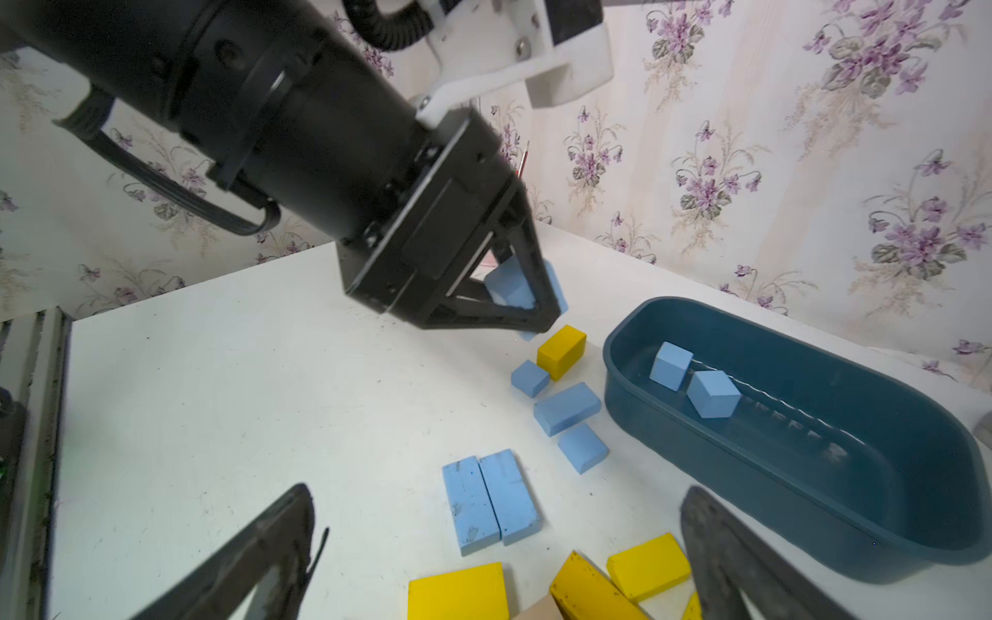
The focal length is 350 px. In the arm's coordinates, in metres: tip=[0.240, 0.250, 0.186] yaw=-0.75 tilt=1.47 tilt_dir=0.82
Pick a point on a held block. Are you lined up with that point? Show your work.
Held block: at (507, 287)
Spot straight below the gripper: below the image
Offset right in the image: about 0.002 m
Offset up in the image: about 0.084 m
Image right, in the arm's axes = (cos(yaw), sin(yaw)) = (cos(-0.75), sin(-0.75)) = (0.732, -0.682)
Image up, in the arm's axes = (-sin(yaw), cos(yaw)) = (0.682, 0.732)
Move = offset right * image right + offset up * image up = 0.002 * (0.732, -0.682) + 0.084 * (0.682, 0.732) = (0.059, 0.060) m
New position = tip + move = (0.240, 0.250) + (0.059, 0.060) = (0.299, 0.310) m
Distance to move = sqrt(0.059^2 + 0.060^2) = 0.084 m
Lined up (within 0.02 m)? 0.084 >= 0.02, so no
